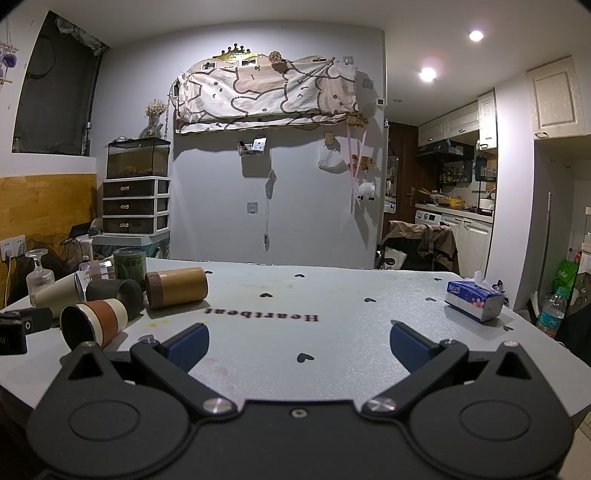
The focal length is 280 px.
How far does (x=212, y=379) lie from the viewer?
0.322 meters

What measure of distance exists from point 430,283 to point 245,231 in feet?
3.308

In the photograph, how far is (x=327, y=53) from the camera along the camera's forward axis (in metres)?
1.302

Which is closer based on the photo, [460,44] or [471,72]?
[460,44]

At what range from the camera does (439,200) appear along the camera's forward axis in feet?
9.954

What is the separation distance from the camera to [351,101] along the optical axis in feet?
4.233

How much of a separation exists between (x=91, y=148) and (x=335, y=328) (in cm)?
183.4

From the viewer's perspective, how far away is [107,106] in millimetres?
1351

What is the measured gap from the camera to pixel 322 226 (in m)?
1.469

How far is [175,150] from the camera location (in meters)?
1.413

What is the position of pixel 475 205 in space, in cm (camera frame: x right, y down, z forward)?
(198.5, -40.6, 263.5)

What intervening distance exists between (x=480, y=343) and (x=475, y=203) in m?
2.833

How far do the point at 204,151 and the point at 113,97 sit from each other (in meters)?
0.805

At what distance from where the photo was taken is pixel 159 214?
1.337 m

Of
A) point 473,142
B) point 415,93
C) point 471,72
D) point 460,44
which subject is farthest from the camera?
point 473,142

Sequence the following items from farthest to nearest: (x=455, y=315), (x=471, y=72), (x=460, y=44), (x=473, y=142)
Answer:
(x=473, y=142), (x=471, y=72), (x=460, y=44), (x=455, y=315)

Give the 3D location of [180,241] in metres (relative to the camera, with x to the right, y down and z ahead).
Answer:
(-0.646, 0.004, 1.488)

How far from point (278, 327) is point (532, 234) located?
1837 millimetres

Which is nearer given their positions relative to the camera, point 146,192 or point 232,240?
point 146,192

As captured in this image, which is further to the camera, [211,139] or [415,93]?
[415,93]

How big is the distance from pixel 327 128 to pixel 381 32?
0.746m

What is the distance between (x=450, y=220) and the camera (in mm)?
2515

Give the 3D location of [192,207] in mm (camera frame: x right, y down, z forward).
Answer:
(-564, -181, 1467)
